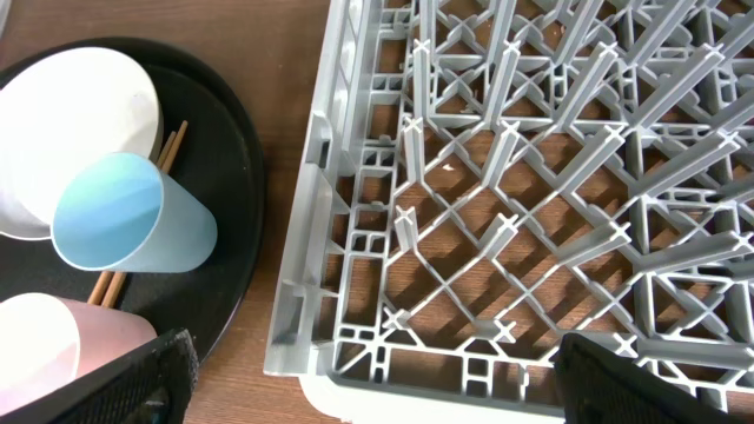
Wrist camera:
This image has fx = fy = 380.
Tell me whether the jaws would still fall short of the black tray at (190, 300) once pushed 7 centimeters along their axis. yes
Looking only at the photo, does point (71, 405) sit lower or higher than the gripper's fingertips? In the photo, point (71, 405) appears lower than the gripper's fingertips.
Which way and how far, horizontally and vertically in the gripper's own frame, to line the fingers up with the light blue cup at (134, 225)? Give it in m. It's 0.181 meters to the left and 0.057 meters down in the gripper's frame.
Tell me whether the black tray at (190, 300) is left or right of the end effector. Looks like left.
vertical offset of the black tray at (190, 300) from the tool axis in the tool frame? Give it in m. In the gripper frame, the vertical correction needed to align with the black tray at (190, 300) is 0.117 meters down.
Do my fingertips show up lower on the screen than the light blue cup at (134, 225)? Yes.
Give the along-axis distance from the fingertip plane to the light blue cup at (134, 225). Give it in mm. Roughly 182 millimeters.
